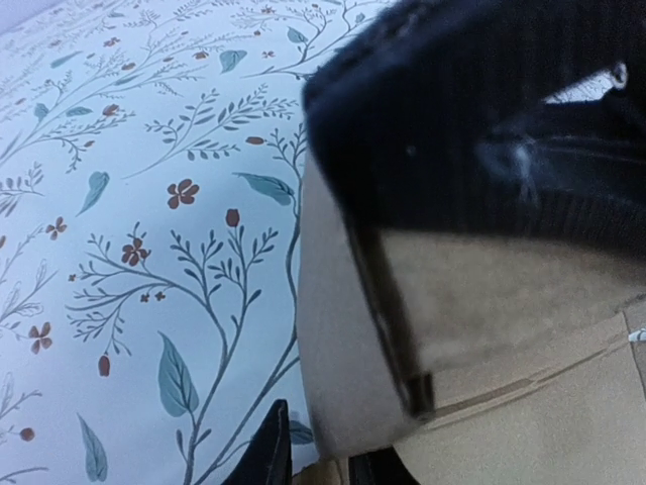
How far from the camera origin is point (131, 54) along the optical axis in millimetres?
215

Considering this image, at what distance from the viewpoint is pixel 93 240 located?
13.4 centimetres

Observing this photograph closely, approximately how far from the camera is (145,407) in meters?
0.103

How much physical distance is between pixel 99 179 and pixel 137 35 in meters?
0.169

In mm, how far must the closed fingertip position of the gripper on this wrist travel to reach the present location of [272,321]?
44

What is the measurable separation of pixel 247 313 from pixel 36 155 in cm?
16.9

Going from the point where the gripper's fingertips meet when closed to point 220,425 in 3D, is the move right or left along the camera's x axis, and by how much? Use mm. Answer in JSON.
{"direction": "left", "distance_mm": 35}

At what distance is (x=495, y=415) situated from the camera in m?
0.117

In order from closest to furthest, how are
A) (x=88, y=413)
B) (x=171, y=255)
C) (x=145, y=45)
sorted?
(x=88, y=413), (x=171, y=255), (x=145, y=45)

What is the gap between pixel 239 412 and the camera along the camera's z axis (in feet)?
0.354

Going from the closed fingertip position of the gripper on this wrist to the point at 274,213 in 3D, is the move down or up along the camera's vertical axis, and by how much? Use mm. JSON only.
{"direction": "up", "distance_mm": 63}

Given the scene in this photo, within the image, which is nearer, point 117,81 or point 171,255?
point 171,255

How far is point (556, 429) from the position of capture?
0.374ft

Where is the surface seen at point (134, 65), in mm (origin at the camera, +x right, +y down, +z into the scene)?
(-136, -127, 207)

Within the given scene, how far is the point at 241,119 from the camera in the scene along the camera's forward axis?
0.181 meters

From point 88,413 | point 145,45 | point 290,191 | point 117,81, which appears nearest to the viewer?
point 88,413

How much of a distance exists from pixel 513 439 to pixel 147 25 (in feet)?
1.262

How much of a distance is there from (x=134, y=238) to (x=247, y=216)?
0.052 meters

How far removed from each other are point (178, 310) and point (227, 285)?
2.2cm

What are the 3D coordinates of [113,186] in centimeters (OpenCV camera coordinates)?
(-10.4, -2.6, 15.1)

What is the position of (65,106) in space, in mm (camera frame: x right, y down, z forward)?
(-175, -90, 180)

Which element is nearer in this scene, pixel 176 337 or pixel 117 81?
pixel 176 337

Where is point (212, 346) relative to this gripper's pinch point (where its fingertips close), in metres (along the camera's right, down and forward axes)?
(-0.040, -0.012, 0.026)

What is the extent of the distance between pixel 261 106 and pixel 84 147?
10.9cm

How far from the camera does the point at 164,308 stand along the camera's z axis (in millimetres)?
124

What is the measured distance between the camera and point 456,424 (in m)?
0.116

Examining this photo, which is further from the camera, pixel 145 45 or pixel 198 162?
pixel 145 45
